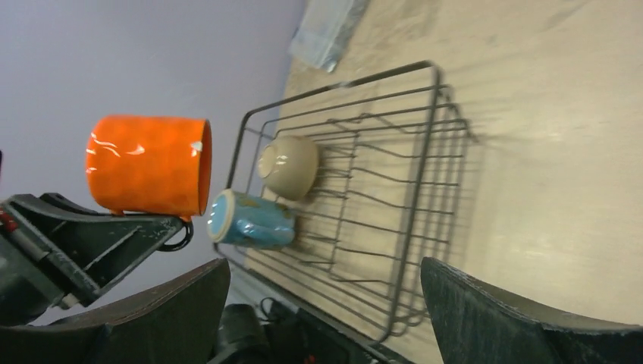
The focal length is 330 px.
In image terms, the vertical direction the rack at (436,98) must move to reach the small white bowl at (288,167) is down.
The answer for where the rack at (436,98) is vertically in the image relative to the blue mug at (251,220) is up.
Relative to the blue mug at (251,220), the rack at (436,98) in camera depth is closer.
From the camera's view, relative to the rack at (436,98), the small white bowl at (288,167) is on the left.
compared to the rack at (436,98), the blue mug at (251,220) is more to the left in this shot.
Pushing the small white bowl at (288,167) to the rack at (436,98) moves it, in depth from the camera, closer
